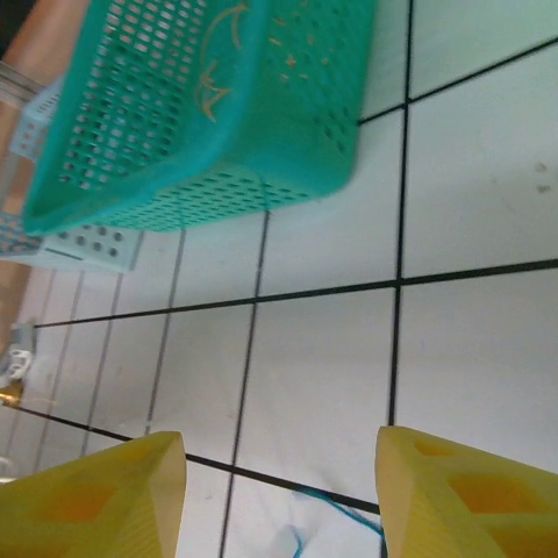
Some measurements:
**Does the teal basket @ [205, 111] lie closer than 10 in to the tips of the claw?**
no

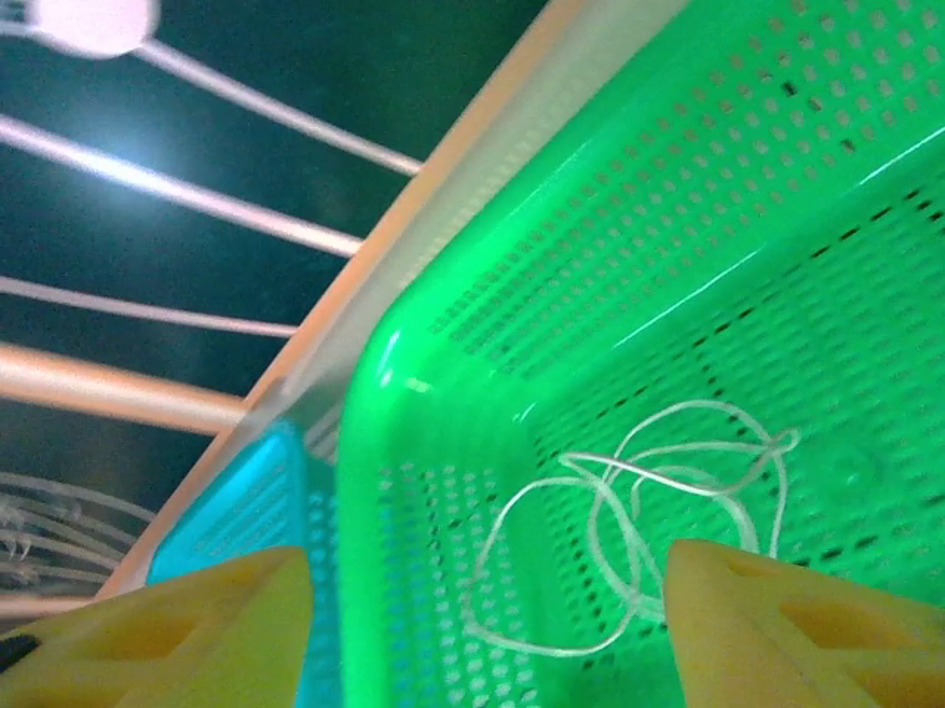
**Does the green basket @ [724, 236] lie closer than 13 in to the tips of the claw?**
yes

